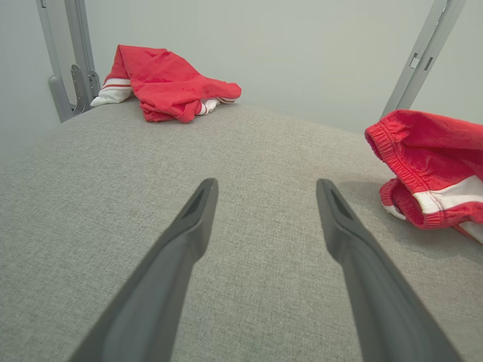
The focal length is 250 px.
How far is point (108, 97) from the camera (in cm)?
41.8
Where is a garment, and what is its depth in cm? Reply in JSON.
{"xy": [180, 94], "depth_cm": 37.1}
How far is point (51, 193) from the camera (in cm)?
23.0
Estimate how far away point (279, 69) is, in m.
0.74
